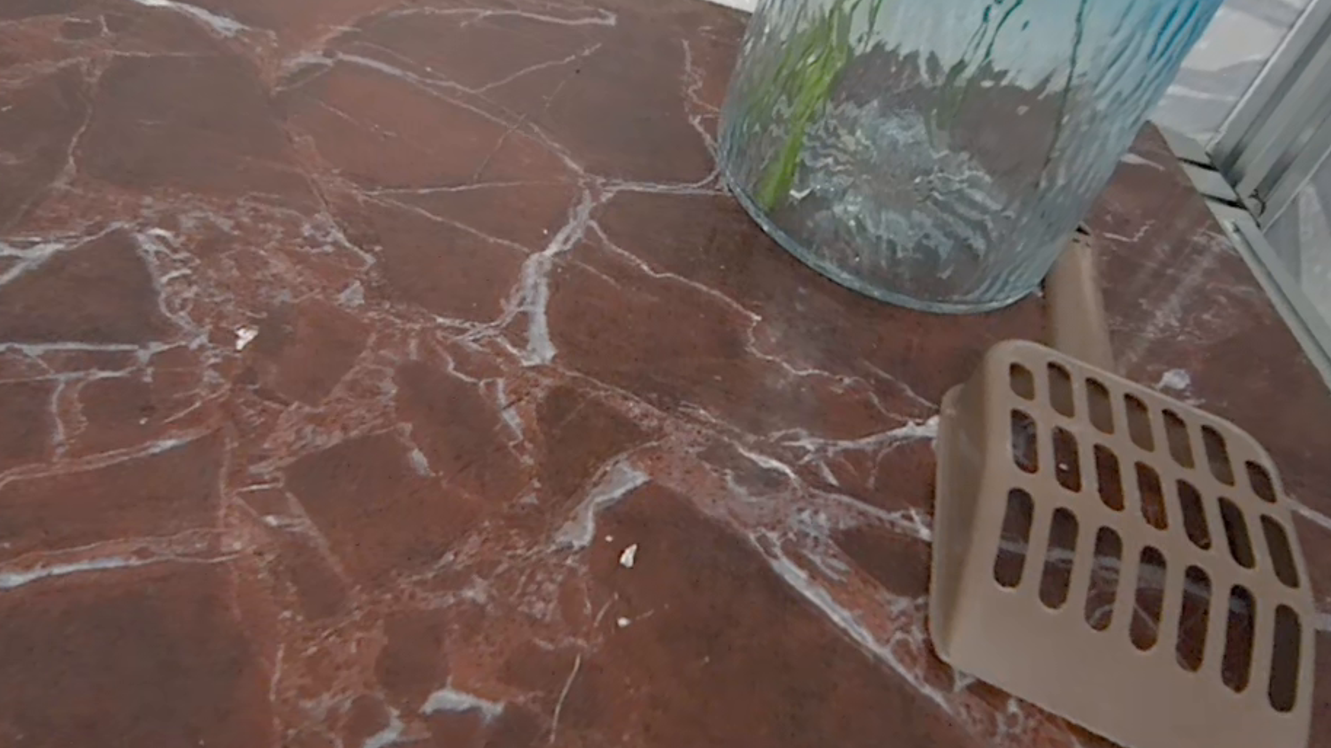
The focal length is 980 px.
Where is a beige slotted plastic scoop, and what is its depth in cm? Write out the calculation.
Position in the image: (1117, 577)
Endpoints: (933, 512), (1296, 531)
Size in pixels = √((1296 - 933)² + (531 - 512)²) = 363 px
Actual size ≈ 9.2 cm
Distance from the camera = focal length × actual size / size in pixels = 980 × 9.2 / 363 = 24.8 cm
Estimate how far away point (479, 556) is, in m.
0.209
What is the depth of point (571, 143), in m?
0.329
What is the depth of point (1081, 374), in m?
0.268
